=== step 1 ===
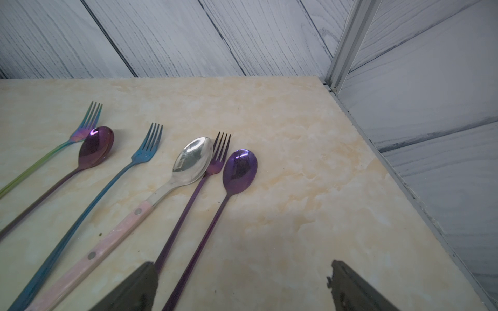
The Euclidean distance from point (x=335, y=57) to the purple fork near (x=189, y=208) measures thirty-nine centimetres.
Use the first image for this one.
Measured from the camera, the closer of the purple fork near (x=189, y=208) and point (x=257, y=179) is the purple fork near (x=189, y=208).
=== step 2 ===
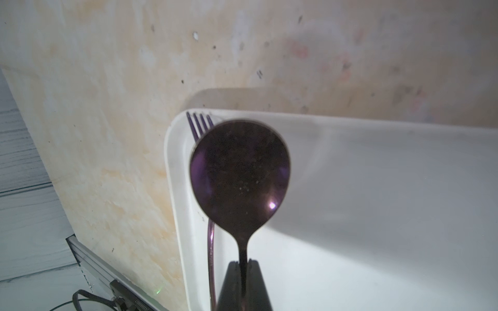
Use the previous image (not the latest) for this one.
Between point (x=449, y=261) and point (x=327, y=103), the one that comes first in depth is point (x=449, y=261).
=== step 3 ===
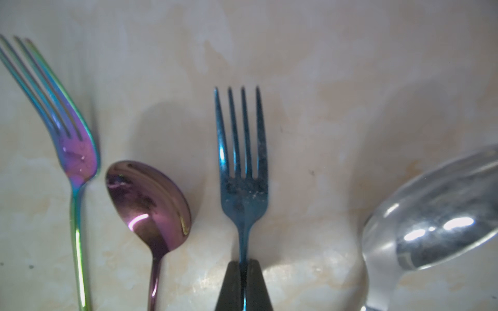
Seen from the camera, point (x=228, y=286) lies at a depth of seven centimetres.
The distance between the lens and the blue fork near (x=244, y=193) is nine centimetres.
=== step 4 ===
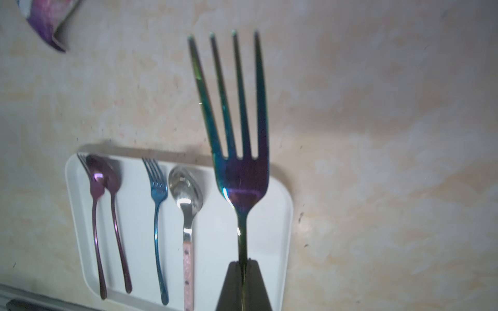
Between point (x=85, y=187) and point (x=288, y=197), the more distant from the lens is point (x=85, y=187).
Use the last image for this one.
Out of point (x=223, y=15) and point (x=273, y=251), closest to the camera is point (x=223, y=15).
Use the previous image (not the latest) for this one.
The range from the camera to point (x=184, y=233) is nine centimetres.
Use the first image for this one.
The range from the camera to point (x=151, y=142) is twenty-three centimetres.
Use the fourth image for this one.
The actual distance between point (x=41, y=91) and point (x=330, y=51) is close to thirty-six centimetres.
